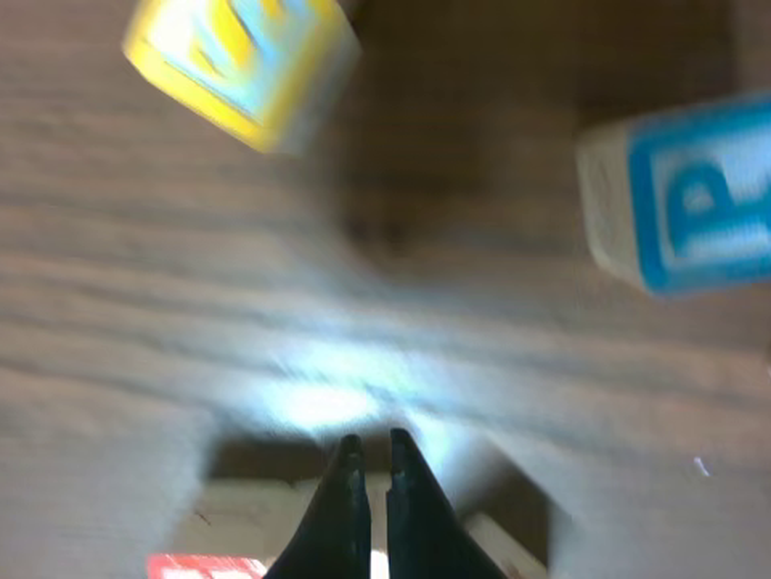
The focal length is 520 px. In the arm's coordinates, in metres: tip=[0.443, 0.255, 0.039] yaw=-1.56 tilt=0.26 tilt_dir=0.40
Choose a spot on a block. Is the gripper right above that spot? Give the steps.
Block: at (696, 174)
Spot straight below the gripper: (378, 386)
Offset right in the image ≈ 0.058 m
Offset up in the image ≈ 0.054 m
Image right, in the arm's axes = (cos(yaw), sin(yaw)) = (cos(-1.56), sin(-1.56)) = (0.011, -1.000)
Image up, in the arm's axes = (-sin(yaw), cos(yaw)) = (1.000, 0.011)
Move = offset right × image right + offset up × image up = 0.058 × (0.011, -1.000) + 0.054 × (1.000, 0.011) = (0.055, -0.057) m
Target = tip + move = (0.443, 0.255) + (0.055, -0.057) = (0.498, 0.198) m
Distance to move = √(0.055² + (-0.057)²) = 0.079 m
Lined up (within 0.02 m)? 0.079 ≥ 0.02, so no
